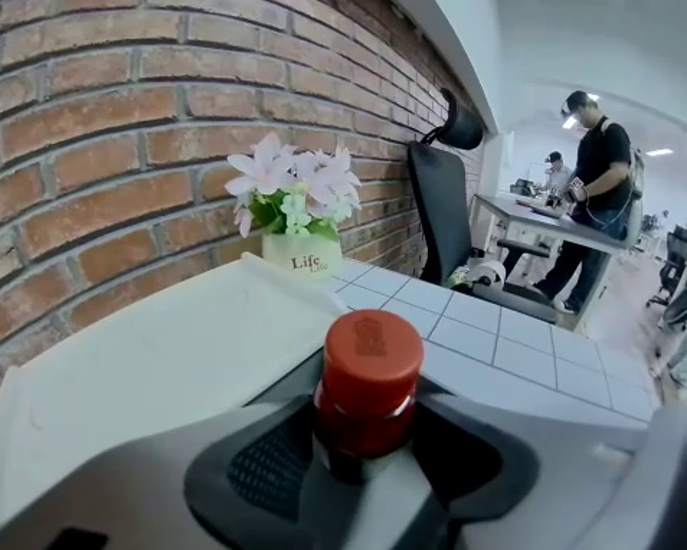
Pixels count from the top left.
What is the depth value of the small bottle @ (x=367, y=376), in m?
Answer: 0.061
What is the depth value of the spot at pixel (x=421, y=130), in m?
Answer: 0.729
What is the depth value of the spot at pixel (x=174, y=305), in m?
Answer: 0.142
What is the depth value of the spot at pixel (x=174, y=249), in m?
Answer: 0.274
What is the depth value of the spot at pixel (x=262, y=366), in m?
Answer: 0.103
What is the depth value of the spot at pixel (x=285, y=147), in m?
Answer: 0.290
